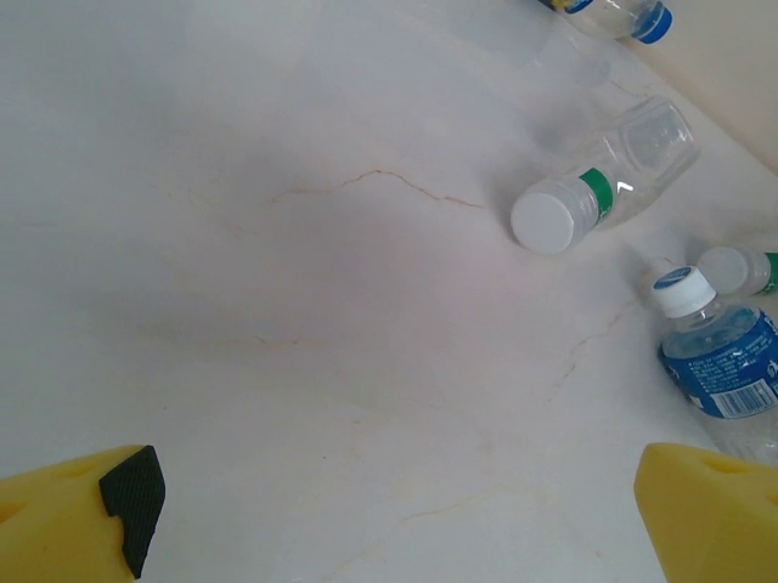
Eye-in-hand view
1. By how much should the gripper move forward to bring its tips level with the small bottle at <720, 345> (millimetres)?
Still 171 millimetres.
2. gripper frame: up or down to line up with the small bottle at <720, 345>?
The gripper should go down.
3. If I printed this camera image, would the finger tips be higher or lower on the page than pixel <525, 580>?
The finger tips are higher in the camera image.
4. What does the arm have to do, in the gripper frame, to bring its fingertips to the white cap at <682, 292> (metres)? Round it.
The gripper should go 0.18 metres right, 0.05 metres down and 0.19 metres forward.
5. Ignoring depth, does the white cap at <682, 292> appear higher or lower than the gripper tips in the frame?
In the frame, the white cap at <682, 292> appears higher than the gripper tips.
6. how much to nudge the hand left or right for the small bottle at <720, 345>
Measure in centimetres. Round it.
About 19 centimetres right.
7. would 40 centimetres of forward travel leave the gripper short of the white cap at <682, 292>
no
